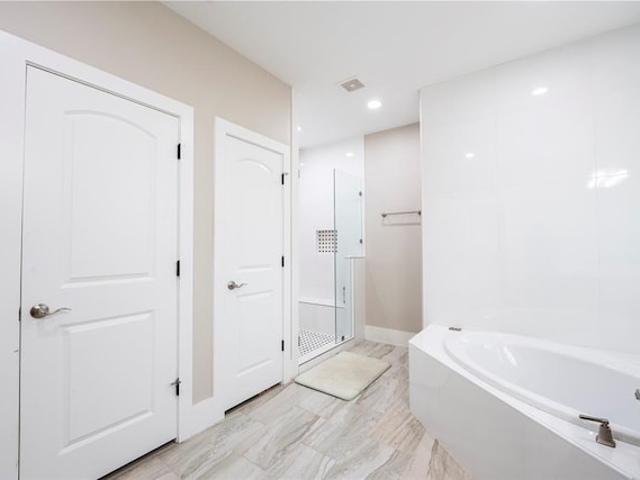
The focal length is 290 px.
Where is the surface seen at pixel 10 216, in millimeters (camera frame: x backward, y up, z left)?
(-1163, 98, 1282)

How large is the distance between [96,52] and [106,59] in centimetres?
5

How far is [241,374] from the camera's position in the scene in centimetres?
211

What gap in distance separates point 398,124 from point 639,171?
7.06 feet

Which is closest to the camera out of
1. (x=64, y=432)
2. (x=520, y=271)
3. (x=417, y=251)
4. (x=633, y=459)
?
(x=633, y=459)

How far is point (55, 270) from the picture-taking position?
1.29 meters

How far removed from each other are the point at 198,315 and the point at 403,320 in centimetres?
242

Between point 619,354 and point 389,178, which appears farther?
point 389,178

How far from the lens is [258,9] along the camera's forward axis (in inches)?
69.1

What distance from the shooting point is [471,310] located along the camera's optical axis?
2395 mm

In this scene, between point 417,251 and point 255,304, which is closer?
point 255,304

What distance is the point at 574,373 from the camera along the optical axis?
1.82m

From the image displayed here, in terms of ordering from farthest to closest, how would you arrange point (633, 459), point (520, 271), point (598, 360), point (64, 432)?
1. point (520, 271)
2. point (598, 360)
3. point (64, 432)
4. point (633, 459)

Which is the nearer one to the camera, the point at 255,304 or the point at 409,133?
the point at 255,304

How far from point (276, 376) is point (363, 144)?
9.71 feet

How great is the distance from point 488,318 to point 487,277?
0.33m

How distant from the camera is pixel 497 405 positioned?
1.40 metres

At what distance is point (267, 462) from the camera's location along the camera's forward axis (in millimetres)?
1568

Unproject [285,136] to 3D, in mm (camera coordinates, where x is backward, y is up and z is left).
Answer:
(-2539, 912, 311)

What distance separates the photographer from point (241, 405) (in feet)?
6.97

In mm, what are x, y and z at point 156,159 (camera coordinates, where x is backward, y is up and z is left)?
(-1657, 471, 951)

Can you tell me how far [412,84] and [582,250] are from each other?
1.85 m

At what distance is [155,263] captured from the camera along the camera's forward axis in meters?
1.65
